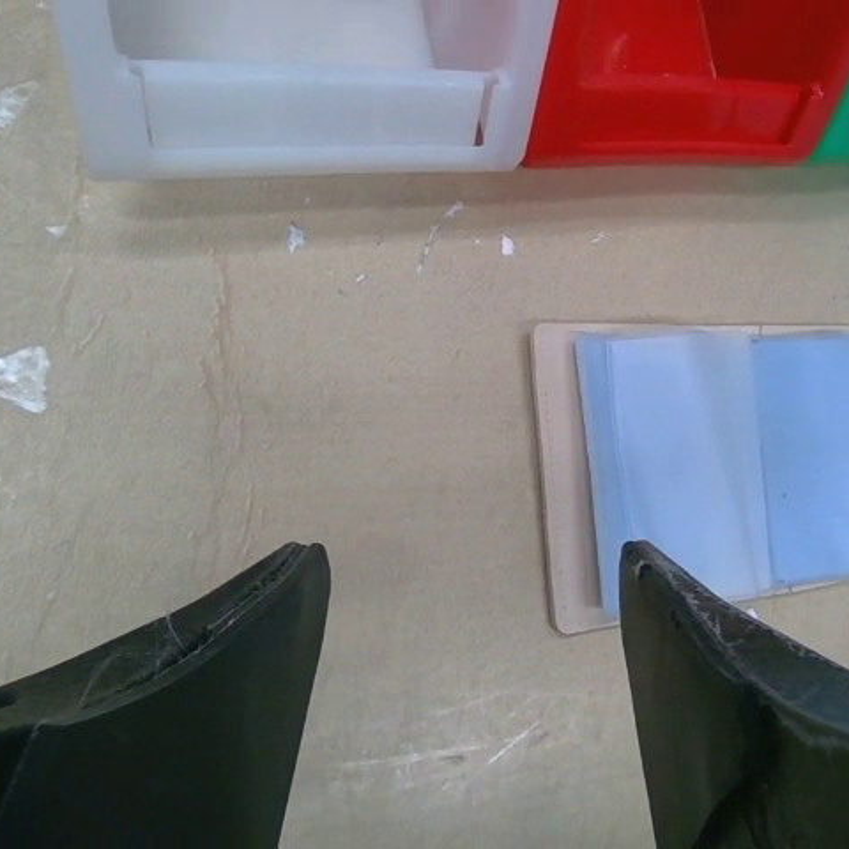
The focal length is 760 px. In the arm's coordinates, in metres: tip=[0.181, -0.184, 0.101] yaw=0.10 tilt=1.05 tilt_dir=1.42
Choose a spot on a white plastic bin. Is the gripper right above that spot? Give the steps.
White plastic bin: pixel (225, 87)
Going straight down, the gripper lands at: (360, 558)
Error right in the image ≈ -0.050 m
Error up in the image ≈ 0.112 m
Image right, in the arm's axes = (cos(yaw), sin(yaw)) = (cos(0.10), sin(0.10)) = (0.995, 0.100)
Image up, in the arm's axes = (-sin(yaw), cos(yaw)) = (-0.100, 0.995)
Move = error right × image right + error up × image up = -0.050 × (0.995, 0.100) + 0.112 × (-0.100, 0.995) = (-0.061, 0.106) m
Target = tip + move = (0.181, -0.184) + (-0.061, 0.106) = (0.120, -0.078) m
Distance to move = √((-0.061)² + 0.106²) = 0.122 m
Lined up (within 0.02 m)? 0.122 ≥ 0.02, so no
